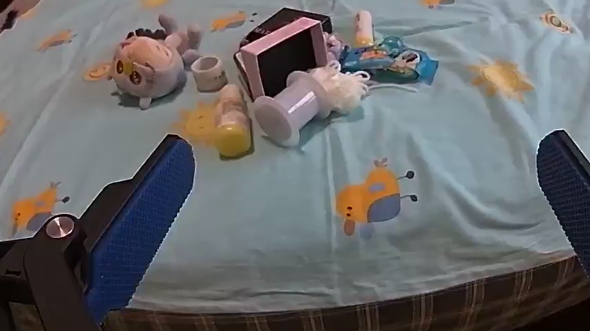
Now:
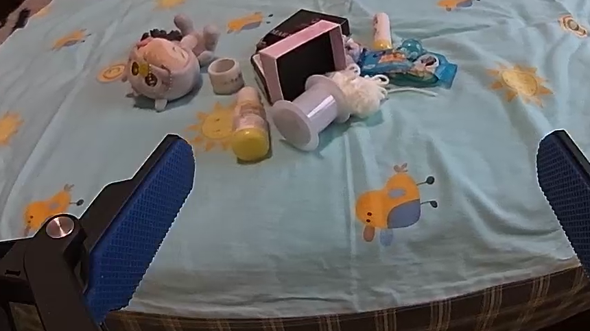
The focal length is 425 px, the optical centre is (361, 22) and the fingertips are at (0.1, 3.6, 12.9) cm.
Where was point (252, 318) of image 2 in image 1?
[235, 312]
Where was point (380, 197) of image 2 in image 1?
[360, 191]
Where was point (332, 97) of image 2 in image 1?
[313, 94]
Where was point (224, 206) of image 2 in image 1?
[207, 202]
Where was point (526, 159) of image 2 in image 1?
[508, 154]
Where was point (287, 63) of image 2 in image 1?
[268, 59]
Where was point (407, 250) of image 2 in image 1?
[387, 244]
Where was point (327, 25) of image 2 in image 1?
[308, 22]
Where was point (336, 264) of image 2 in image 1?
[317, 258]
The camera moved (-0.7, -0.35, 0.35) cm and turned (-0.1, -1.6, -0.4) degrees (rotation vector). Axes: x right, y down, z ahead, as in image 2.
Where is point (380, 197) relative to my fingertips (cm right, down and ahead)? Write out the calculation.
Same point in image 1: (360, 191)
Lens distortion: small
Without the rotation = (360, 191) rotated by (0.1, 1.6, 0.4) degrees = (371, 190)
Parallax in x = 371 - 380 = -9 px, too small to triangulate
Estimated depth ≈ 28.5 cm
Right of the camera ≈ 1.3 cm
Down from the camera ≈ 12.5 cm
Offset = (right, down, depth) - fingertips = (1.3, 12.5, 28.5) - (0.1, 3.6, 12.9) = (1.2, 8.9, 15.6) cm
Would the fingertips close on that exact spot? no
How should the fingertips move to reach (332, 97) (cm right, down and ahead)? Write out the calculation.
Same point in image 1: (313, 94)
Lens distortion: small
Without the rotation = (313, 94) rotated by (0.1, 1.6, 0.4) degrees = (325, 93)
Parallax in x = 325 - 332 = -7 px, too small to triangulate
Estimated depth ≈ 34.6 cm
Right of the camera = (x - centre x) * depth / focal length = (332 - 361) * 34.6 / 425 = -2.4 cm
Down from the camera = (y - centre y) * depth / focal length = (97 - 22) * 34.6 / 425 = 6.1 cm
Offset = (right, down, depth) - fingertips = (-2.4, 6.1, 34.6) - (0.1, 3.6, 12.9) = (-2.5, 2.5, 21.7) cm
Would the fingertips close on that exact spot? no
